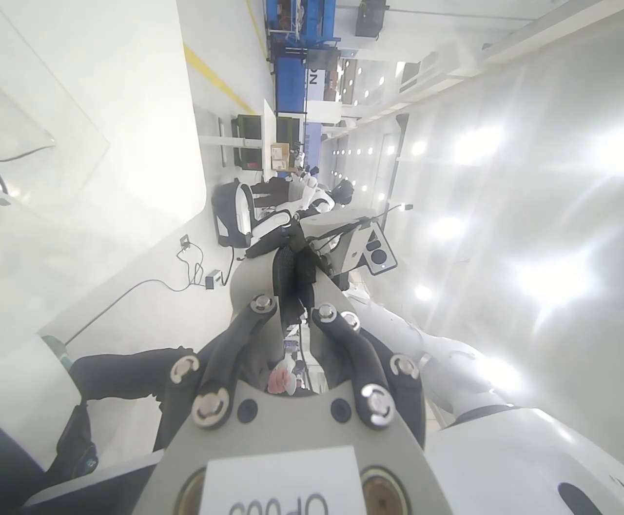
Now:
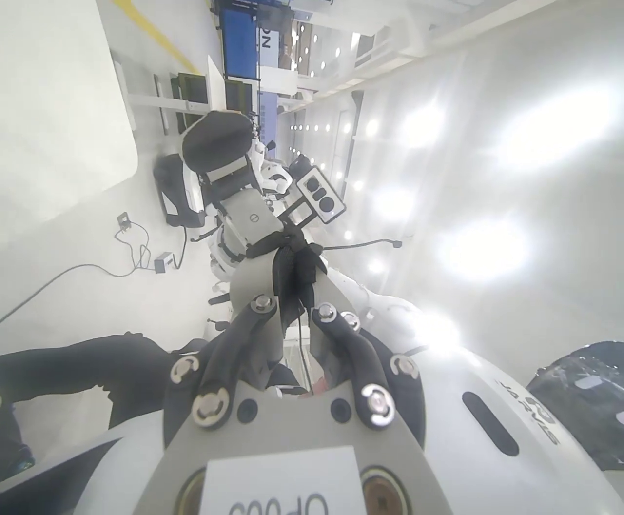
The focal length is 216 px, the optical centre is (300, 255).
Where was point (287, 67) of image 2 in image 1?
[332, 99]
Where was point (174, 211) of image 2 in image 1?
[225, 233]
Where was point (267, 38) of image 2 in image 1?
[314, 76]
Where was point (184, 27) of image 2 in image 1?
[244, 77]
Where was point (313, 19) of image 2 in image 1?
[358, 55]
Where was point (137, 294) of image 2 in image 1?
[189, 308]
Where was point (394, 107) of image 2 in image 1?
[442, 127]
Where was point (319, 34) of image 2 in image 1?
[363, 67]
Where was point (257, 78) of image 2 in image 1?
[304, 111]
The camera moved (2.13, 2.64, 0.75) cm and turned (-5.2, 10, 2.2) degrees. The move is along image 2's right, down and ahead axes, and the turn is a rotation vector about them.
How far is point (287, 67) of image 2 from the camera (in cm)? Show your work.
In image 1: (332, 99)
Lens distortion: small
With the camera's turn undone = (332, 99) rotated by (5.2, -10, -2.2) degrees = (288, 68)
Shift in x = 288 - 287 = 1 px, too small to triangulate
Estimated depth ≈ 516.9 cm
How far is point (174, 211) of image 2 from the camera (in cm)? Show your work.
In image 1: (225, 233)
Lens distortion: small
With the camera's turn undone = (225, 233) rotated by (5.2, -10, -2.2) degrees = (177, 214)
Shift in x = 177 - 174 = 3 px, too small to triangulate
Estimated depth ≈ 210.1 cm
